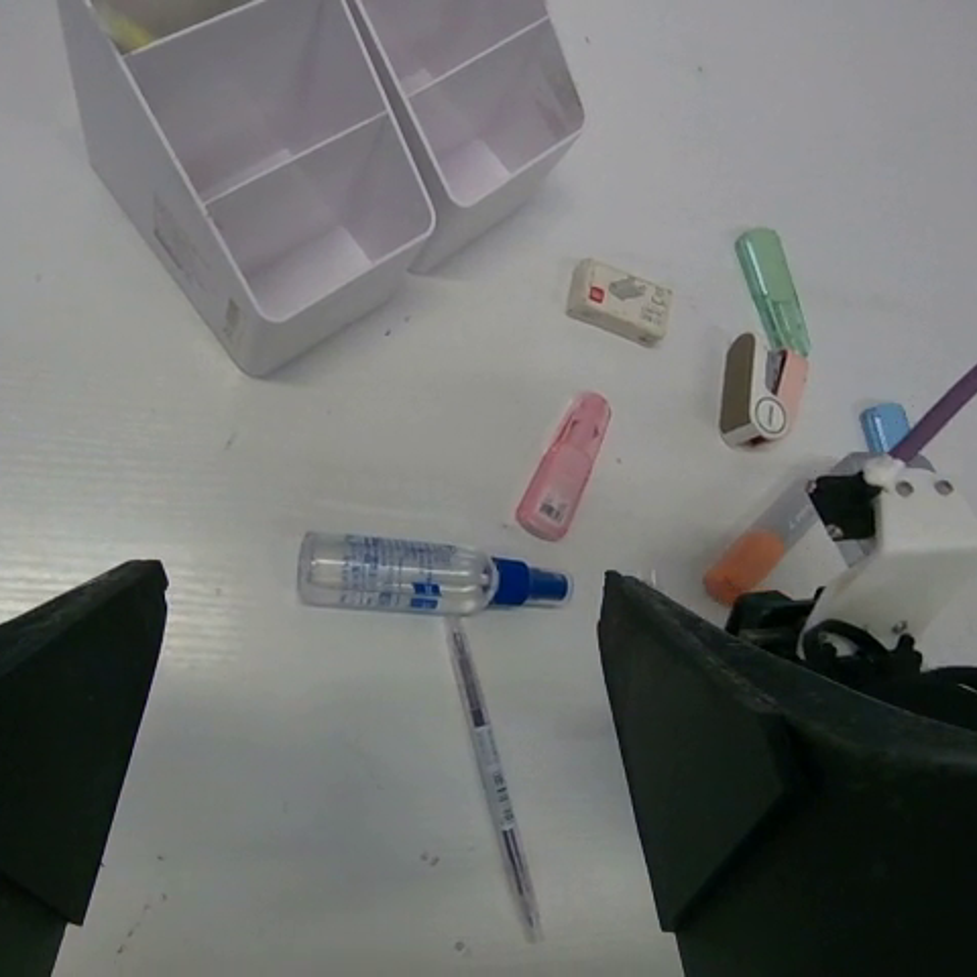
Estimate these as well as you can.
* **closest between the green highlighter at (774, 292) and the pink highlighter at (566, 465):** pink highlighter
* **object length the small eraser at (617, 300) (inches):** 2
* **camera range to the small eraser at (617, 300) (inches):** 17
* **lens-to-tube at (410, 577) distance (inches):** 14
